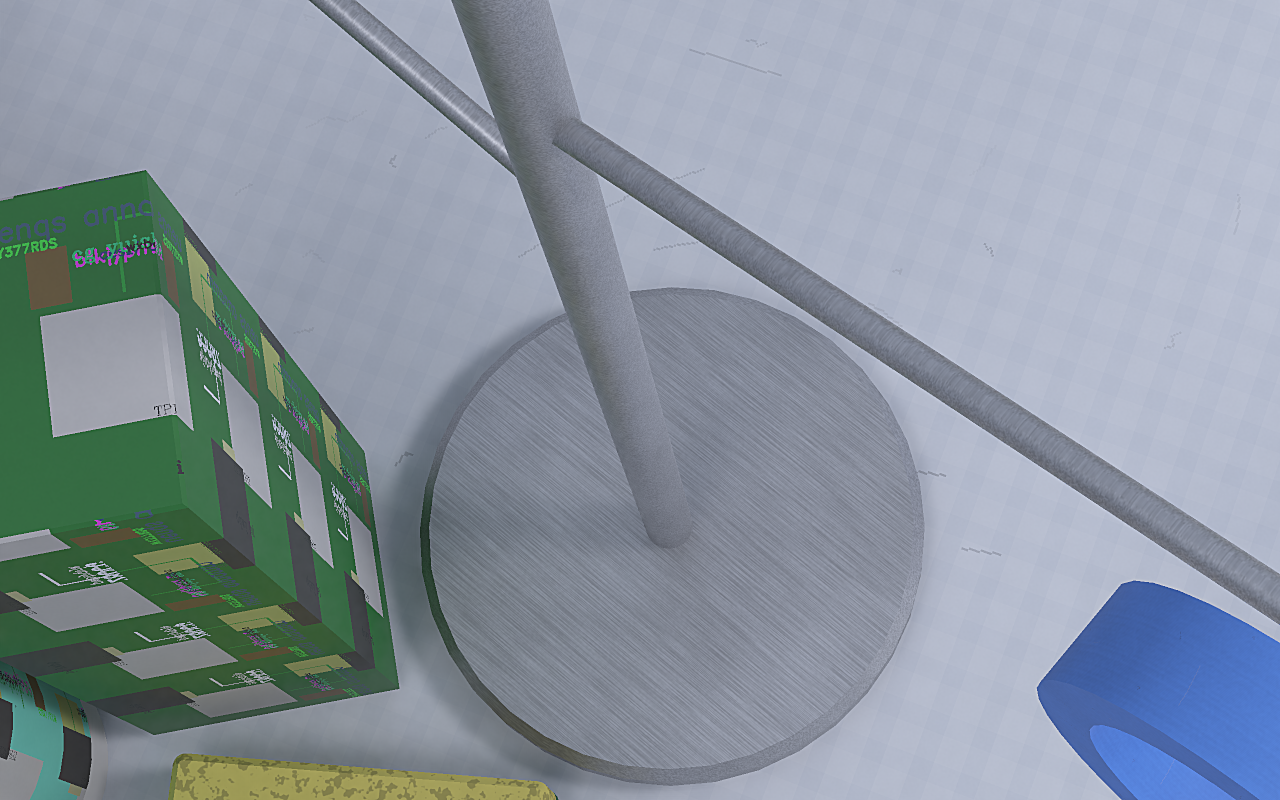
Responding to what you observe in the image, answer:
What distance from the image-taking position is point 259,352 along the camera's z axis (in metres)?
0.533

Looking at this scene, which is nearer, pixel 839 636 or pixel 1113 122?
pixel 839 636

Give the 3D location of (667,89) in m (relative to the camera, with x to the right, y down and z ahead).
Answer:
(0.008, -0.088, 0.683)

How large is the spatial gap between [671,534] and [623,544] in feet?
0.069

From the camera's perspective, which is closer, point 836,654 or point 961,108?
point 836,654

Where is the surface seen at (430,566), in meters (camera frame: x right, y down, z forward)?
(-0.055, 0.044, 0.637)

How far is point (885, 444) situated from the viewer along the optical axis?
0.635m

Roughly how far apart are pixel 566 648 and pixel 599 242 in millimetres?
241

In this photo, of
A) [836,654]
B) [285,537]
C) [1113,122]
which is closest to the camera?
[285,537]

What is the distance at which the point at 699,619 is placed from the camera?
62.7 cm

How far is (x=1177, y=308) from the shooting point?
653 mm

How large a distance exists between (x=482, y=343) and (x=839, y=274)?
10.1 cm

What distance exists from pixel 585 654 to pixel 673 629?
24mm

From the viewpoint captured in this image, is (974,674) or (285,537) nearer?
(285,537)

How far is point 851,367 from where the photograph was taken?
643 millimetres

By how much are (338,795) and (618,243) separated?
0.171 metres

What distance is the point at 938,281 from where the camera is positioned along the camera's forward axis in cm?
66.1

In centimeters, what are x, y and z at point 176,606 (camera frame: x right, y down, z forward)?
(-9.8, 4.3, 50.7)

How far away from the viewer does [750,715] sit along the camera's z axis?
2.032 ft

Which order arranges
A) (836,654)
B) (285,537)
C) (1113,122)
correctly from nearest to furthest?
1. (285,537)
2. (836,654)
3. (1113,122)

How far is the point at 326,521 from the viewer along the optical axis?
1.897 feet

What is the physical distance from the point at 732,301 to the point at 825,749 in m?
0.122

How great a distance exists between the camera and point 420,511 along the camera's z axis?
0.655 meters
